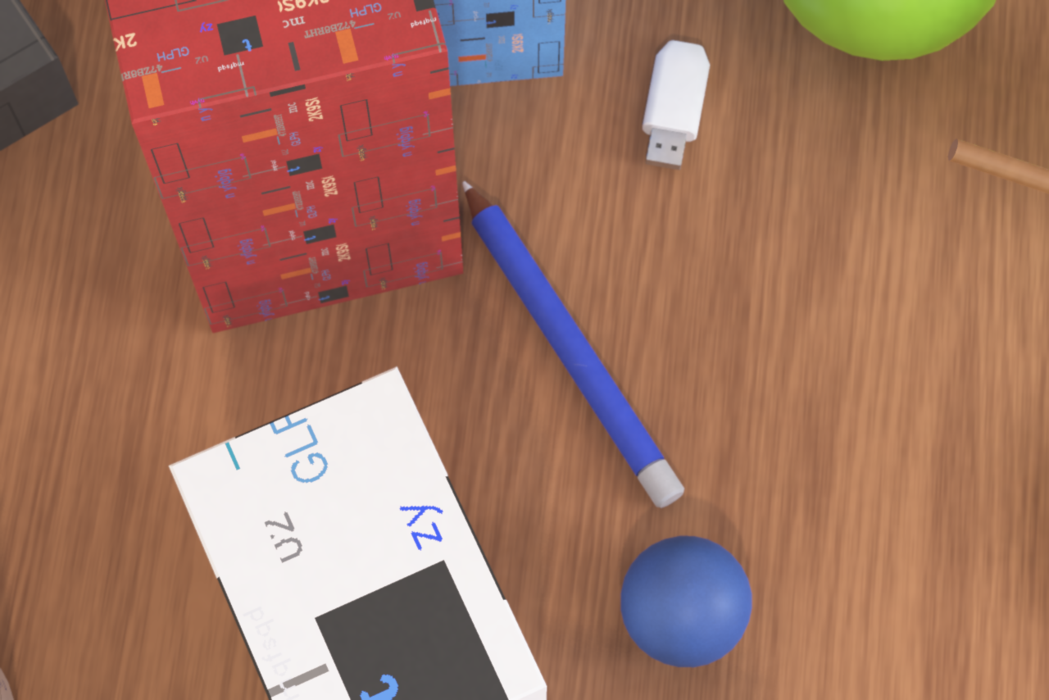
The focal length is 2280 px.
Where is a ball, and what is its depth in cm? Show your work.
Location: (686, 601)
Edges: (620, 601), (751, 601)
Apparent span = 751 - 620 = 131 px
Real span ~ 4.0 cm
Depth = focal length * real span / apparent span = 2280 * 4.0 / 131 = 69.6 cm
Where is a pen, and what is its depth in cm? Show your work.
Location: (574, 351)
Edges: (463, 183), (673, 502)
Apparent span = sqrt((673 - 463)**2 + (502 - 183)**2) = 382 px
Real span ~ 13.1 cm
Depth = focal length * real span / apparent span = 2280 * 13.1 / 382 = 78.2 cm
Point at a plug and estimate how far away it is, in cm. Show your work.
Location: (674, 102)
Edges: (647, 99), (701, 110)
Apparent span = sqrt((701 - 647)**2 + (110 - 99)**2) = 55 px
Real span ~ 1.9 cm
Depth = focal length * real span / apparent span = 2280 * 1.9 / 55 = 78.8 cm
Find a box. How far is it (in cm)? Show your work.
Location: (295, 146)
Edges: (149, 169), (451, 102)
Apparent span = sqrt((451 - 149)**2 + (169 - 102)**2) = 309 px
Real span ~ 8.6 cm
Depth = focal length * real span / apparent span = 2280 * 8.6 / 309 = 63.5 cm
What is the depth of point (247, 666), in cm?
72.2
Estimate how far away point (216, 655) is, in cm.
72.3
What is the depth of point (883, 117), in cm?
78.5
